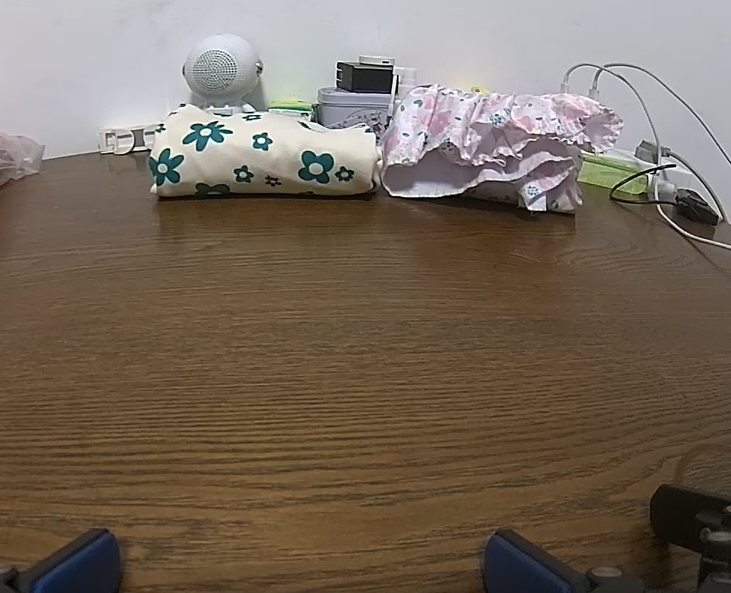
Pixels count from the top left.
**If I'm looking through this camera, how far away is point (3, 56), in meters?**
around 0.537m

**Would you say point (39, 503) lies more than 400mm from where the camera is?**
no

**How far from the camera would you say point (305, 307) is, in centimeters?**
around 27.3cm

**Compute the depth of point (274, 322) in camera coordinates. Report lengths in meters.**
around 0.258m

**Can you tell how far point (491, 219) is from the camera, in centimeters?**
around 42.9cm

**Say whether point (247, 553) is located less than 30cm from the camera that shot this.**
yes

